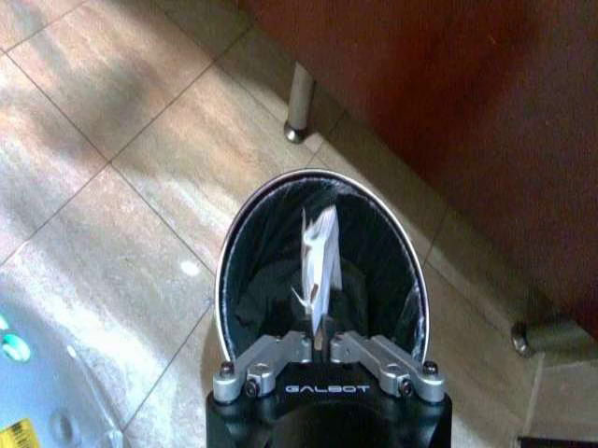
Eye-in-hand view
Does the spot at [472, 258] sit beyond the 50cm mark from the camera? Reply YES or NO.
YES
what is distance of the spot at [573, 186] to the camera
36.9cm
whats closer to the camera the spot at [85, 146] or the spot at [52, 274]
the spot at [52, 274]
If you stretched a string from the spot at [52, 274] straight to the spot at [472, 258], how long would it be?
83.9cm
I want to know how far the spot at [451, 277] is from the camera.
66.7cm
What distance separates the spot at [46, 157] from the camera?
58.4cm
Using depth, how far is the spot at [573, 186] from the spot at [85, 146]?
80.4cm
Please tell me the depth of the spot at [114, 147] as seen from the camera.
61.6cm
